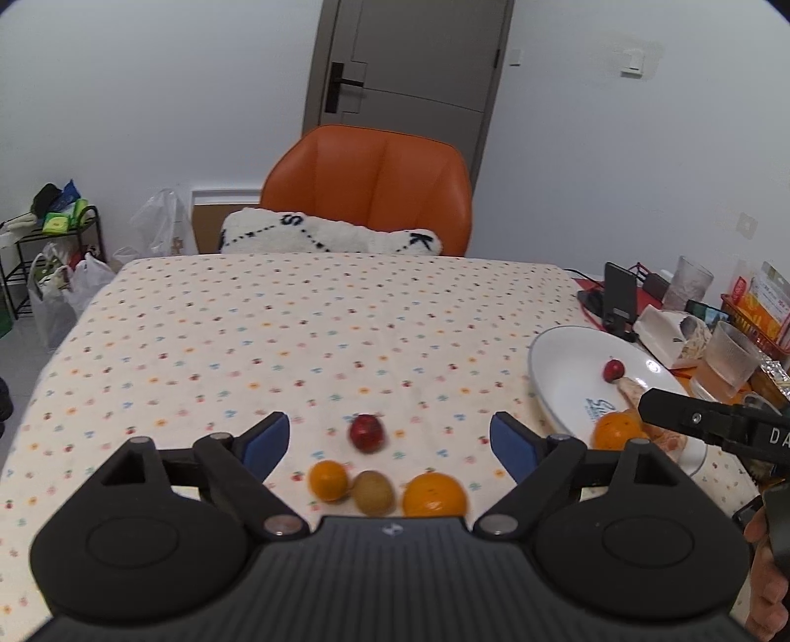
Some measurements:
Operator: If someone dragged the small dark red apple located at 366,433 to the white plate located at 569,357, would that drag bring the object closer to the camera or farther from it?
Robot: Farther.
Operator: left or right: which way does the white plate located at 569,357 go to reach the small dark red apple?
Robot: Left.
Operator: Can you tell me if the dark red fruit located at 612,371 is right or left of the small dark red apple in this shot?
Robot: Right.
